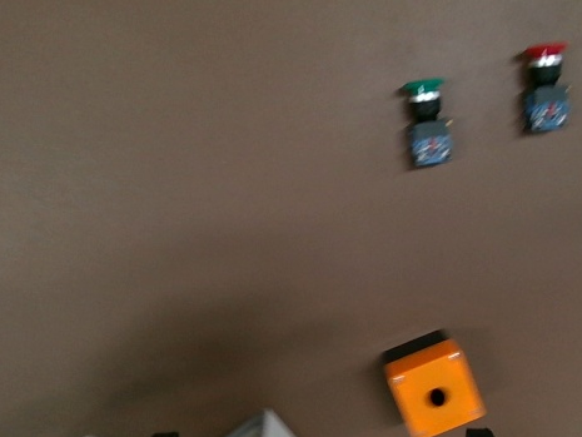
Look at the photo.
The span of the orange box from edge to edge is 0.078 m.
